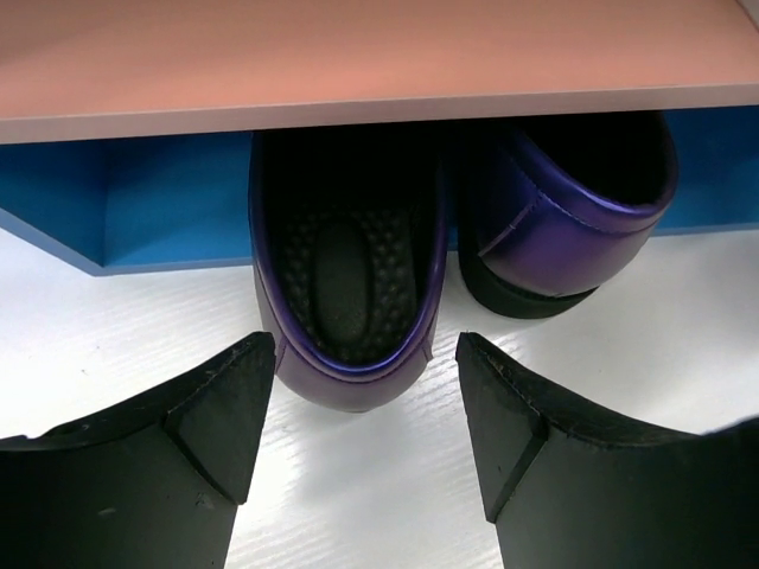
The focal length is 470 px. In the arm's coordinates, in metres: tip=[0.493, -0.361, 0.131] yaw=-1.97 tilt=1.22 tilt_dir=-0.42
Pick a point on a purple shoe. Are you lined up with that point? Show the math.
Purple shoe: pixel (349, 216)
Spot straight below the gripper: (363, 353)
Gap right in the image ≈ -0.007 m
Gap up in the image ≈ 0.075 m
Image right, in the arm's axes = (cos(yaw), sin(yaw)) = (cos(-1.97), sin(-1.97)) = (-0.389, -0.921)
Image up, in the arm's axes = (-sin(yaw), cos(yaw)) = (0.921, -0.389)
Move = gap right * image right + gap up * image up = -0.007 * (-0.389, -0.921) + 0.075 * (0.921, -0.389) = (0.072, -0.023) m
New position = tip + move = (0.493, -0.361) + (0.072, -0.023) = (0.565, -0.384) m
Distance to move = sqrt(0.072^2 + (-0.023)^2) = 0.076 m
Lined up (within 0.02 m)? 0.076 >= 0.02, so no
